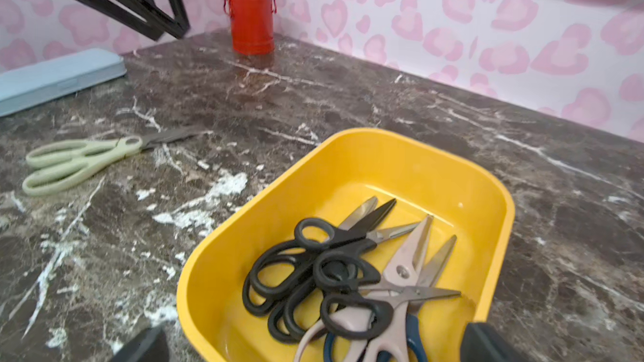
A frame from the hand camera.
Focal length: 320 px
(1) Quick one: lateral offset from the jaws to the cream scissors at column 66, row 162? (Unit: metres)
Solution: 0.274 m left
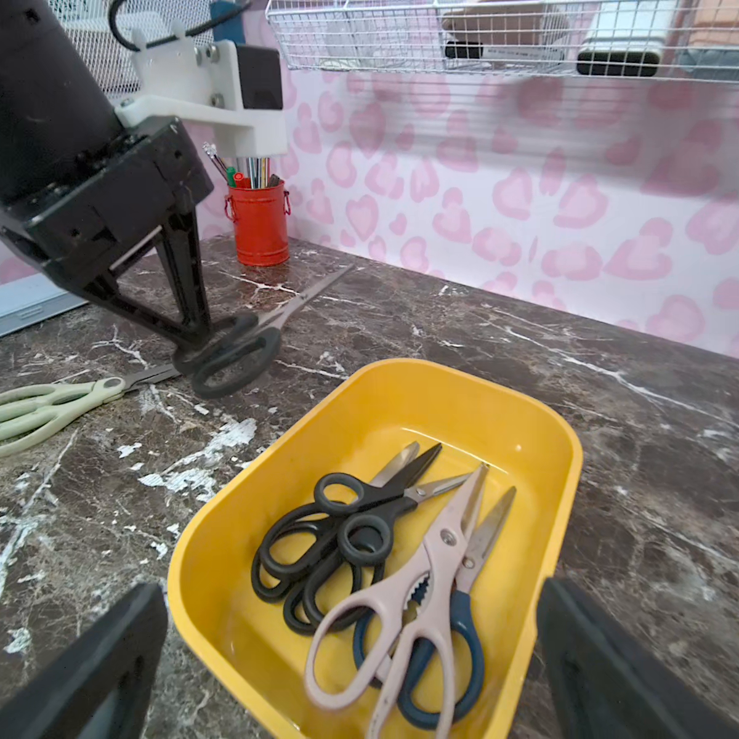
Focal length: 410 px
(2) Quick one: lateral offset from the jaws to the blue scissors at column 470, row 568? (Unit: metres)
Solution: 0.075 m right
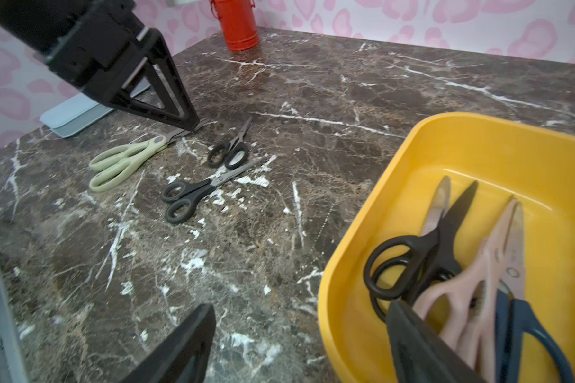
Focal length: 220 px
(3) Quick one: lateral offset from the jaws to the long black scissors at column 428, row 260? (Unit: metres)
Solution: 0.108 m right
